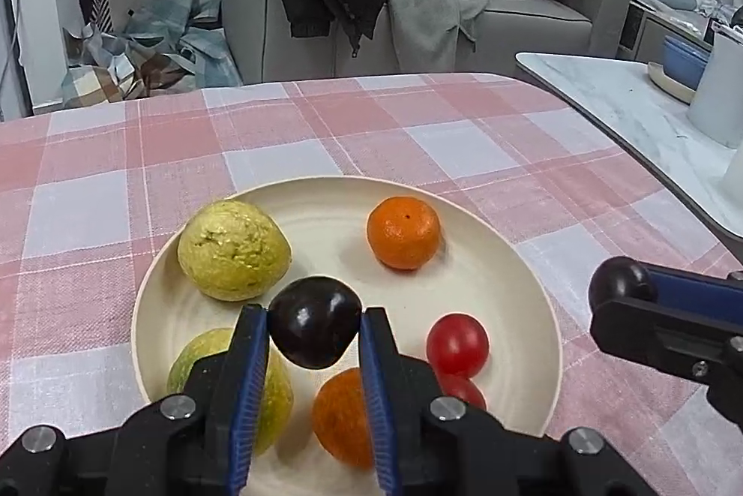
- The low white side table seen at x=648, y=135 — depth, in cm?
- Looks like 63 cm.
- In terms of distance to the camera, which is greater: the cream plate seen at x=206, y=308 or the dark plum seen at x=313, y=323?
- The cream plate lies farther out.
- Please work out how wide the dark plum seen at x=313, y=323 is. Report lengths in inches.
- About 1 in.
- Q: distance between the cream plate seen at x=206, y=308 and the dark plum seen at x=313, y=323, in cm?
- Around 12 cm.
